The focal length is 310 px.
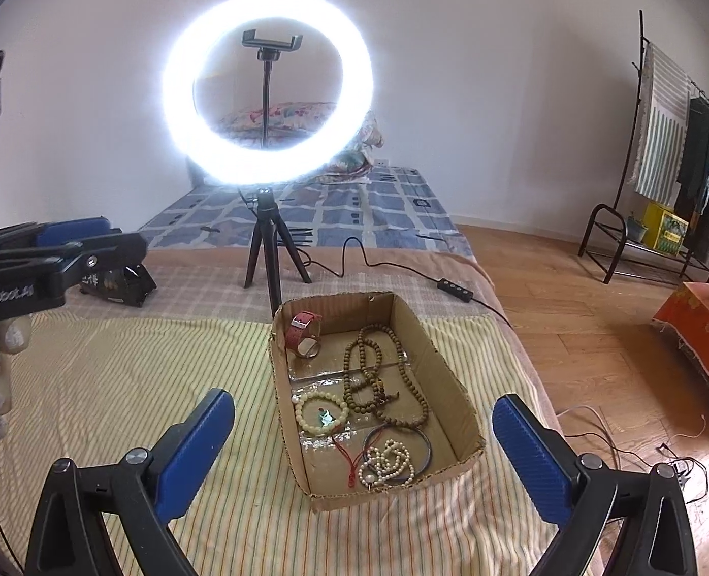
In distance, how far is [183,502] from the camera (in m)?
0.062

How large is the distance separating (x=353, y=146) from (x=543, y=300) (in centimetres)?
100.0

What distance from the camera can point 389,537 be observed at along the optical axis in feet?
0.709

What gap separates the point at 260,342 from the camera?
0.428m

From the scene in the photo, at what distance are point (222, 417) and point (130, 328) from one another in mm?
465

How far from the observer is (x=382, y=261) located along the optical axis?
0.644 metres

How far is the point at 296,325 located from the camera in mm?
372

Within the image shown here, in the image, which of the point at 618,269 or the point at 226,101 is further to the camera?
the point at 618,269

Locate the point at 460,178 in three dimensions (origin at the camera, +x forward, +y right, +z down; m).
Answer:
(1.656, 0.609, -0.636)

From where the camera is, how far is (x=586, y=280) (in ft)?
4.419

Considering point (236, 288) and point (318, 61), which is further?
point (318, 61)

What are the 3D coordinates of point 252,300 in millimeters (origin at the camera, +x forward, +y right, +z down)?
(518, -176, 21)

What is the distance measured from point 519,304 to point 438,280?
0.738m

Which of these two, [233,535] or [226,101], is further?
[226,101]

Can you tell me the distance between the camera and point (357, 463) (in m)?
0.278

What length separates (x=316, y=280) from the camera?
57.9cm

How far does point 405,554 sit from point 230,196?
1140 millimetres

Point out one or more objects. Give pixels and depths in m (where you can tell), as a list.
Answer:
- dark cord bangle (428,443)
- cream bead bracelet (321,412)
- clothes rack (636,108)
- red strap watch (303,334): 0.373 m
- white pearl strand (389,463)
- long brown bead necklace (384,374)
